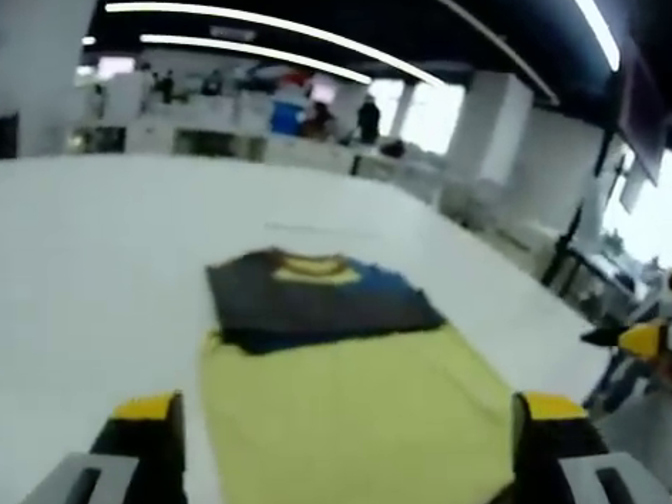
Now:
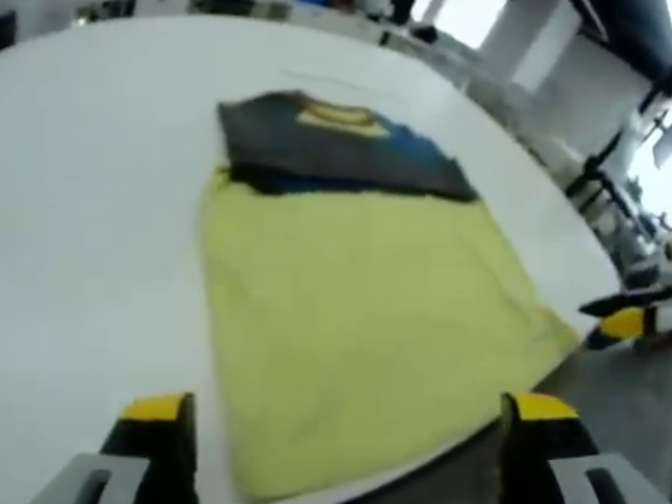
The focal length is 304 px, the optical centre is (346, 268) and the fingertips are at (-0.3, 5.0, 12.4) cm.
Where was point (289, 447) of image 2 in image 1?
out of view
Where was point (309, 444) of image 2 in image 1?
out of view
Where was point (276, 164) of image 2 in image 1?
[261, 326]
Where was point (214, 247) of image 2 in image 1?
[213, 400]
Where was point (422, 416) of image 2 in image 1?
out of view
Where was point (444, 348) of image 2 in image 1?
[419, 463]
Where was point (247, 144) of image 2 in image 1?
[234, 307]
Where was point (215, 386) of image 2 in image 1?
out of view
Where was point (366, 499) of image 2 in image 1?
out of view
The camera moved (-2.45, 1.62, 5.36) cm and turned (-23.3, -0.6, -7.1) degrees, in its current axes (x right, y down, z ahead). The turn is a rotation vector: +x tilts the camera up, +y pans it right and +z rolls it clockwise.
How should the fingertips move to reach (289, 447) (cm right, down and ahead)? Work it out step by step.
Same point in image 1: out of view, so can't triangulate
Depth ~ 14.3 cm
Right of the camera ~ -3.1 cm
Down from the camera ~ 9.8 cm
From the fingertips = (right, down, depth) - fingertips = (-3.1, 9.8, 14.3) - (-0.3, 5.0, 12.4) = (-2.8, 4.8, 1.9) cm
If I closed now, would that point be between the fingertips? no
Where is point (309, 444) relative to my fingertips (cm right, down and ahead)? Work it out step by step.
Same point in image 1: out of view, so can't triangulate
Depth ~ 14.7 cm
Right of the camera ~ -2.0 cm
Down from the camera ~ 9.8 cm
From the fingertips = (right, down, depth) - fingertips = (-2.0, 9.8, 14.7) - (-0.3, 5.0, 12.4) = (-1.7, 4.8, 2.3) cm
If I closed now, would that point be between the fingertips? no
